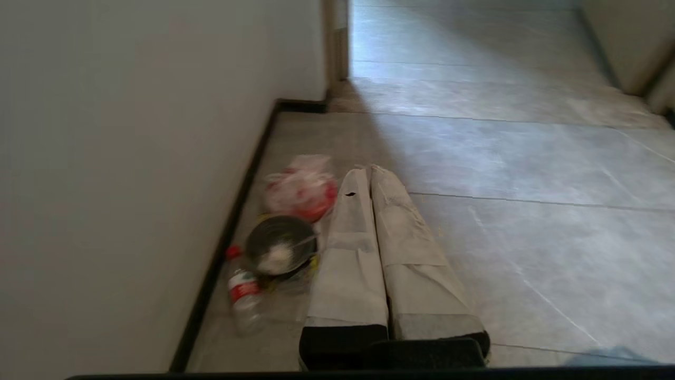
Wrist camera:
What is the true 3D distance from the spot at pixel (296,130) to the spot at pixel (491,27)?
Around 120.8 centimetres, point to point.
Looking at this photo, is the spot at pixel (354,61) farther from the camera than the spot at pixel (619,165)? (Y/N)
Y
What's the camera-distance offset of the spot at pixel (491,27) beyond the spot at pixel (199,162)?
Depth difference is 95.9 centimetres.
